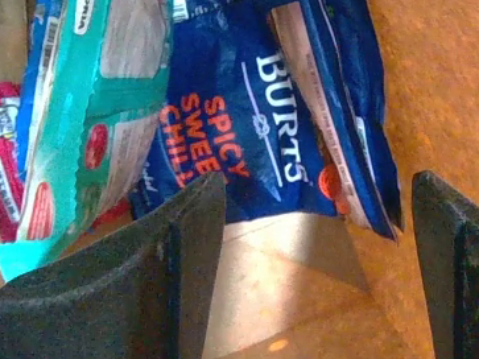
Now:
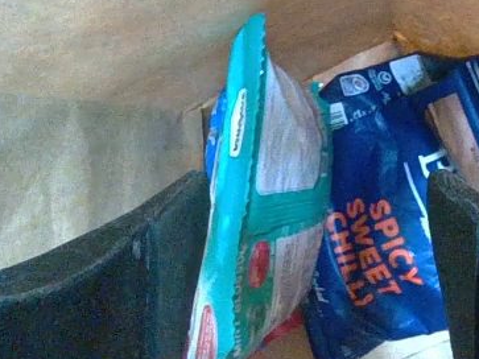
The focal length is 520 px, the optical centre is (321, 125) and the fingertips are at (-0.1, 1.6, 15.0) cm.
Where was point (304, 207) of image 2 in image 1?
[143, 95]
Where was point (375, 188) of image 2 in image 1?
[211, 84]
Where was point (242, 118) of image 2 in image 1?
out of view
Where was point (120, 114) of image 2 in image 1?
out of view
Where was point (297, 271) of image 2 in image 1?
[132, 157]
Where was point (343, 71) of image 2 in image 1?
out of view
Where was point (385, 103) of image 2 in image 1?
[228, 2]
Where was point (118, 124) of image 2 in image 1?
out of view
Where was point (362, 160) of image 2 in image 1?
[200, 56]
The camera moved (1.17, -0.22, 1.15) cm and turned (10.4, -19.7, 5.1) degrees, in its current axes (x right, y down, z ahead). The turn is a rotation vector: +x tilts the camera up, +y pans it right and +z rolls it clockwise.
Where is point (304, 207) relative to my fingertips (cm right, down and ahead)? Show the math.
In image 1: (143, 95)
Lens distortion: small
Corrected for the turn = (143, 95) rotated by (-10.4, 19.7, -5.1) degrees = (330, 197)
Parallax in x = 330 - 304 = 26 px
Pixels from centre = 330 - 321 = 9 px
Depth = (focal length * move right - pixels from centre * move ahead) / parallax = (520 * 1.17 - 9 * 1.15) / 26 = (608.4 - 10.35) / 26 = 598.05 / 26 = 23.0 cm
Right of the camera = (x - centre x) * depth / focal length = (304 - 321) * 23.0 / 520 = -0.8 cm
Down from the camera = (y - centre y) * depth / focal length = (207 - 125) * 23.0 / 520 = 3.6 cm
From the fingertips = (right, down, depth) - fingertips = (-0.8, 3.6, 23.0) - (-0.1, 1.6, 15.0) = (-0.7, 2.0, 8.0) cm
Would closing now pinch that exact spot? no
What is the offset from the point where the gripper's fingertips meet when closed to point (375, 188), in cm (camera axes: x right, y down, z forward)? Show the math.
In image 1: (211, 84)
Lens distortion: small
Corrected for the turn = (211, 84) rotated by (-10.4, 19.7, -5.1) degrees = (393, 181)
Parallax in x = 393 - 375 = 18 px
Pixels from centre = 393 - 321 = 72 px
Depth = (focal length * move right - pixels from centre * move ahead) / parallax = (520 * 1.17 - 72 * 1.15) / 18 = (608.4 - 82.8) / 18 = 525.6 / 18 = 29.2 cm
Right of the camera = (x - centre x) * depth / focal length = (375 - 321) * 29.2 / 520 = 3.0 cm
Down from the camera = (y - centre y) * depth / focal length = (188 - 125) * 29.2 / 520 = 3.5 cm
From the fingertips = (right, down, depth) - fingertips = (3.0, 3.5, 29.2) - (-0.1, 1.6, 15.0) = (3.1, 1.9, 14.2) cm
Would closing now pinch that exact spot? no
